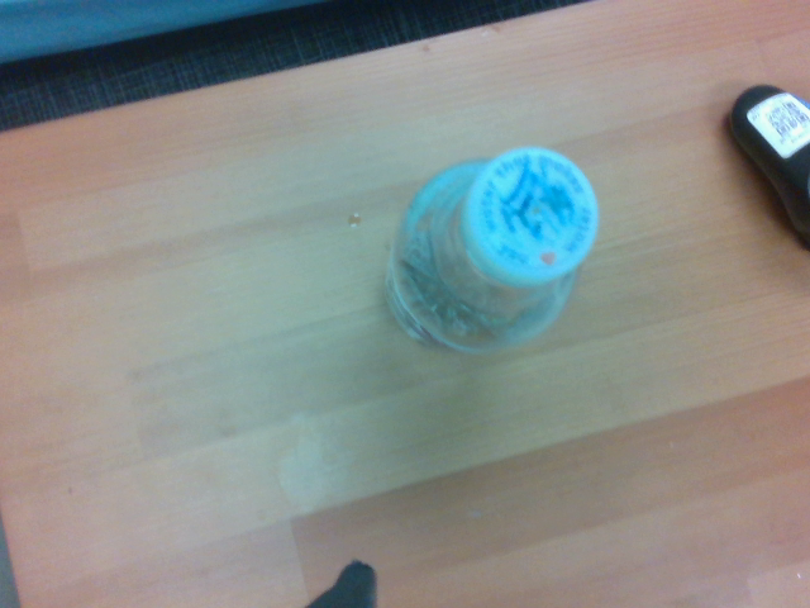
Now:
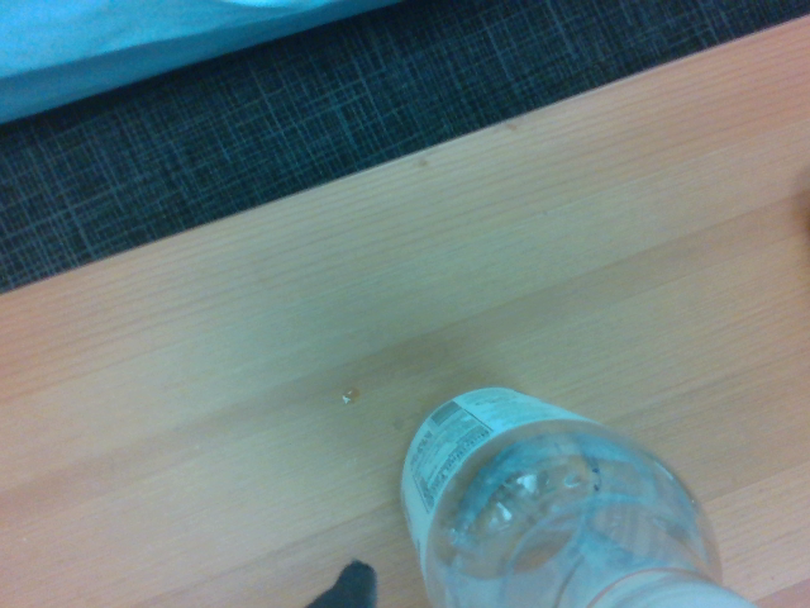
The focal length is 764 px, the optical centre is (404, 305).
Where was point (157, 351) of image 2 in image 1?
[211, 169]
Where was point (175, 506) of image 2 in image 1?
[214, 286]
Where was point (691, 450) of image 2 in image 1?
[612, 291]
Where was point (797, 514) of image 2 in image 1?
[691, 350]
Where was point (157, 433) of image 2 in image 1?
[205, 230]
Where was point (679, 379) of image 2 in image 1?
[607, 236]
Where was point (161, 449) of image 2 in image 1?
[207, 242]
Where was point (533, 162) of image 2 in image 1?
[510, 59]
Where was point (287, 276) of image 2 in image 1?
[314, 124]
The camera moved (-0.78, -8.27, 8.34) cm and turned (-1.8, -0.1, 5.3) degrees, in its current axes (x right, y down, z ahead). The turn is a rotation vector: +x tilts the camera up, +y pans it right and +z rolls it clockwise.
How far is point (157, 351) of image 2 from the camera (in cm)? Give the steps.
In image 1: (211, 169)
Lens distortion: small
With the camera's turn undone = (211, 169) rotated by (1.8, 0.1, -5.3) degrees = (198, 163)
Shift in y = 163 - 351 = -188 px
Pixels from centre = 163 - 305 = -142 px
Depth = (focal length * move down - pixels from centre * move ahead) / shift = (764 * (-8.27) - (-142) * 8.34) / (-188) = (-6318.28 - (-1184.28)) / (-188) = -5134 / (-188) = 27.3 cm
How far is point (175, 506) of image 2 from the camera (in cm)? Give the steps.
In image 1: (214, 286)
Lens distortion: small
With the camera's turn undone = (214, 286) rotated by (1.8, 0.1, -5.3) degrees = (213, 280)
Shift in y = 280 - 506 = -226 px
Pixels from centre = 280 - 305 = -25 px
Depth = (focal length * move down - pixels from centre * move ahead) / shift = (764 * (-8.27) - (-25) * 8.34) / (-226) = (-6318.28 - (-208.5)) / (-226) = -6109.78 / (-226) = 27.0 cm
